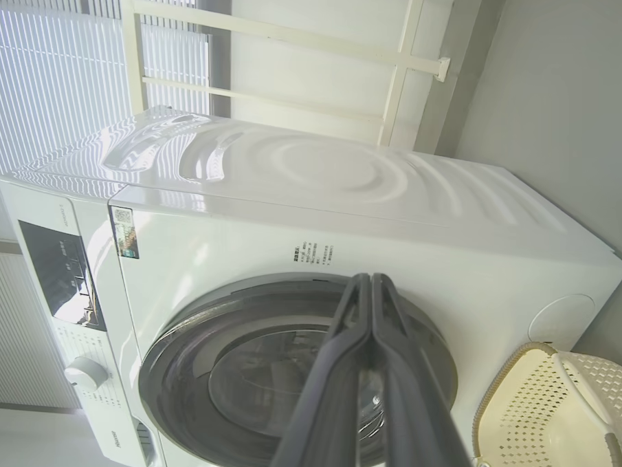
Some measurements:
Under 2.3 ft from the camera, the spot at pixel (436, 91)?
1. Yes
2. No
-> 2. No
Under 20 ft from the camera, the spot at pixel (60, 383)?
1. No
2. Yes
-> 2. Yes
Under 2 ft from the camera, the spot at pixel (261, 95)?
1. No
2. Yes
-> 1. No
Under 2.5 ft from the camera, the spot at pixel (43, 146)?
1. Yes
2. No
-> 2. No
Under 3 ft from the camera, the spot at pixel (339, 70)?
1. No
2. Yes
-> 1. No
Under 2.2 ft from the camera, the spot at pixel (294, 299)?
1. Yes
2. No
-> 1. Yes
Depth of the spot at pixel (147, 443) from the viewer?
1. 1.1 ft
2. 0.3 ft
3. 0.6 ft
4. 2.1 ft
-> 4. 2.1 ft
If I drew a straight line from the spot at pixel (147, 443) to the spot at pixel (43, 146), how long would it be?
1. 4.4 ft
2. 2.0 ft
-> 1. 4.4 ft
